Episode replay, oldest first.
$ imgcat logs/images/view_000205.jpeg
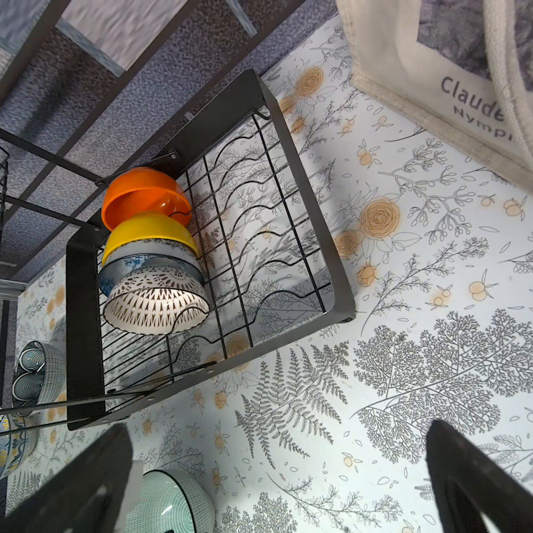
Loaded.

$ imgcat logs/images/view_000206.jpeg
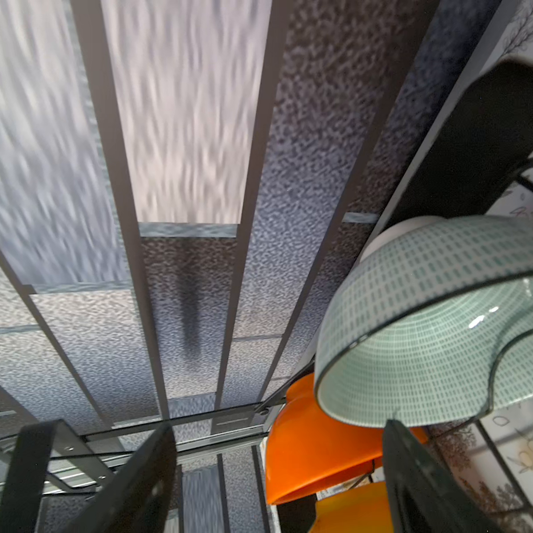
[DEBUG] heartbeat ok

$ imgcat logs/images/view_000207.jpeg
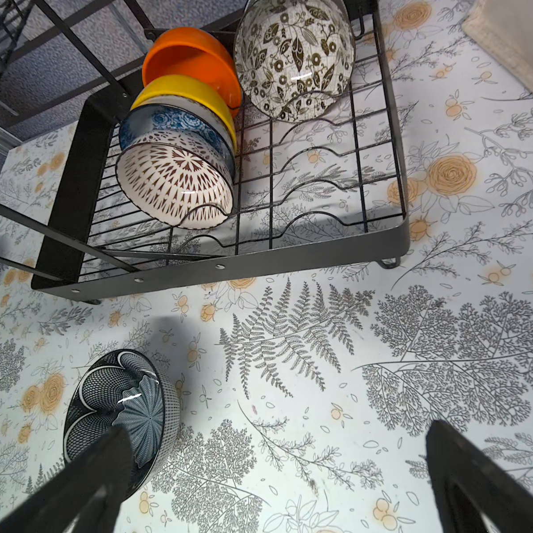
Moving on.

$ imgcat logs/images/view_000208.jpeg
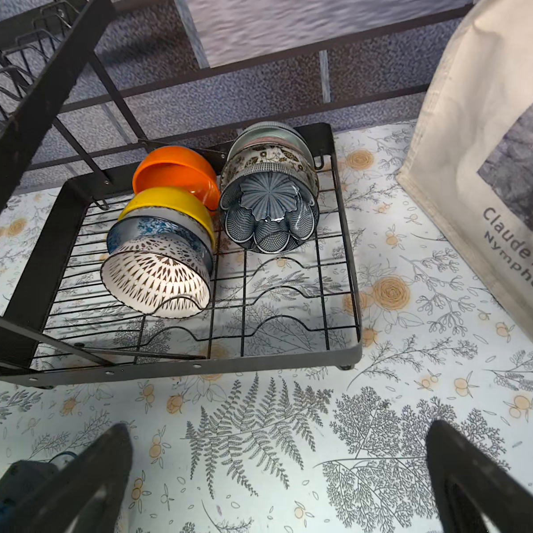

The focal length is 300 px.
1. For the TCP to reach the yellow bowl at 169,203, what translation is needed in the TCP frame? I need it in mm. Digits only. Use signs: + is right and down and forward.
[-119, -2, 257]
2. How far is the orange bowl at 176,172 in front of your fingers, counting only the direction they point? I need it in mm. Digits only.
329
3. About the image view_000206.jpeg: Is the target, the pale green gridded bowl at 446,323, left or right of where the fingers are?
right
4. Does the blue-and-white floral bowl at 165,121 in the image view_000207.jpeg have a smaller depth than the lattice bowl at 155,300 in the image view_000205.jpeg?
Yes
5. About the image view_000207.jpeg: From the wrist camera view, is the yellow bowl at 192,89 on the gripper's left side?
Yes
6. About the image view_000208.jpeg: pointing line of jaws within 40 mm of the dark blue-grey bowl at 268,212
Yes
